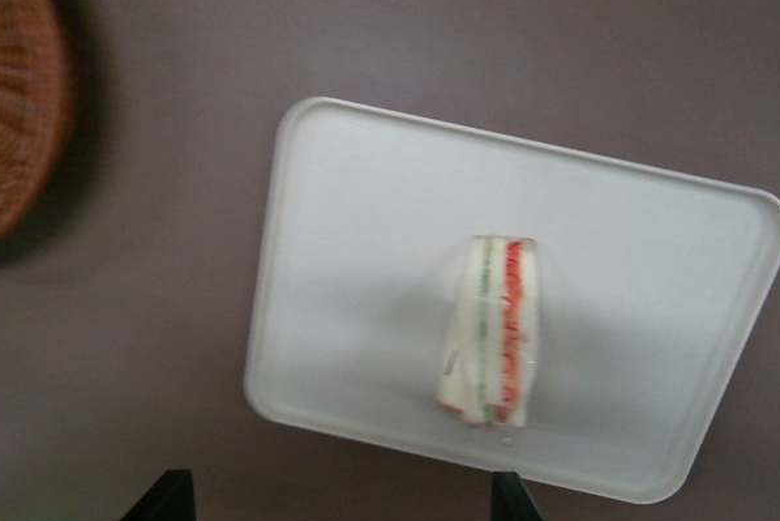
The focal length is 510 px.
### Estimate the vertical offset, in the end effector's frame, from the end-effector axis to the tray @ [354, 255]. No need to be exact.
6 centimeters up

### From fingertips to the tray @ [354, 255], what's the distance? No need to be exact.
Roughly 26 centimeters

